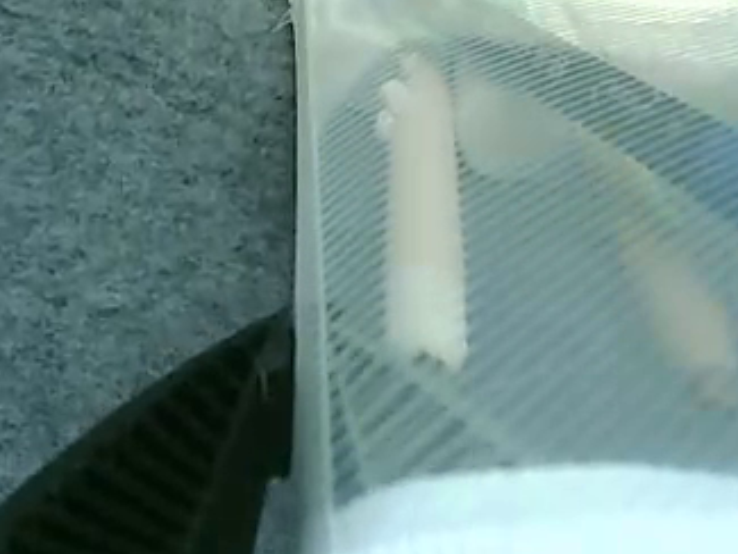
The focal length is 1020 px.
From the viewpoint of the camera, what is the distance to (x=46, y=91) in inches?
9.14

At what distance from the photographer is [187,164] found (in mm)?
238

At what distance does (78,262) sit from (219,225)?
34mm

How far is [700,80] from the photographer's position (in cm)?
23.5

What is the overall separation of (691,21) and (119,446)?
17.9 centimetres

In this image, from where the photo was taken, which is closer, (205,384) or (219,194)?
(205,384)

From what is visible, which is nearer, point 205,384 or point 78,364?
point 205,384

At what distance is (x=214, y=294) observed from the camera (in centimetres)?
24.3

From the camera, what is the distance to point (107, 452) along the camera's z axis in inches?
4.26

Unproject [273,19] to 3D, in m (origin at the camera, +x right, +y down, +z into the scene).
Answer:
(-0.023, -0.061, 0.238)

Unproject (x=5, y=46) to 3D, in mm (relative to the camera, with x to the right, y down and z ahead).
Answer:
(-84, -53, 230)

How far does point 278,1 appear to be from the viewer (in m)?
0.237

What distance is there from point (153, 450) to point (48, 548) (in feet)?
0.062

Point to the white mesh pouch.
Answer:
(625, 398)

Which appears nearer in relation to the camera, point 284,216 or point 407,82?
point 407,82

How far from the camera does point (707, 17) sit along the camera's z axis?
23.7 cm

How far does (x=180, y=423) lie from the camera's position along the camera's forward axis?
0.116 metres
